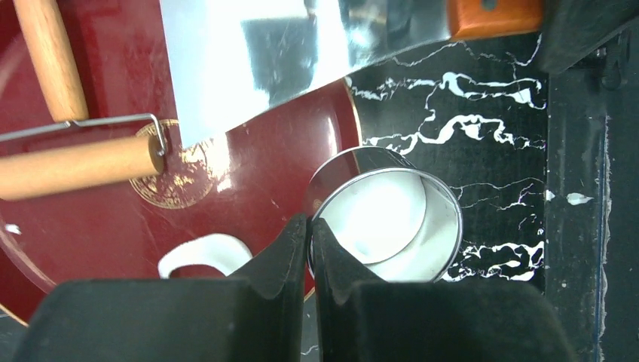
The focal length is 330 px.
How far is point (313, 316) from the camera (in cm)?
29.3
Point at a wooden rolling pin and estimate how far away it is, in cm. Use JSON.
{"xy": [52, 54], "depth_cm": 21.3}
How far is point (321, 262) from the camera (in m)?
0.091
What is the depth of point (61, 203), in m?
0.249
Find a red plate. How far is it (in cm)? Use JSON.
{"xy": [99, 233], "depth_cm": 25.6}
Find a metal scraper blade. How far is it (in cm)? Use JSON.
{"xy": [258, 50], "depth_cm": 15.1}
